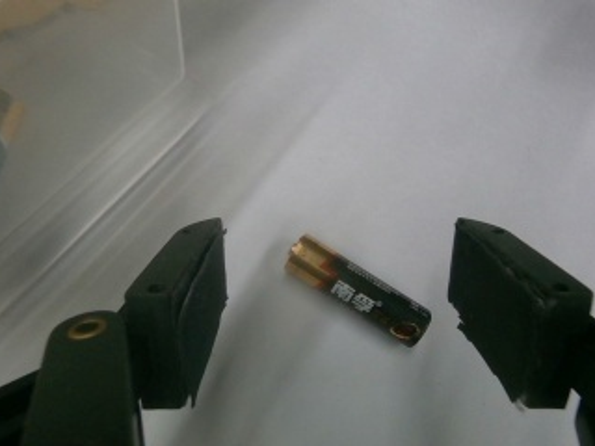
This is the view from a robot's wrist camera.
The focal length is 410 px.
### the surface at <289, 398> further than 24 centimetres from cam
no

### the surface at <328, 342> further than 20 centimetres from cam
no

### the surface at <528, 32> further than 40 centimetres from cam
no

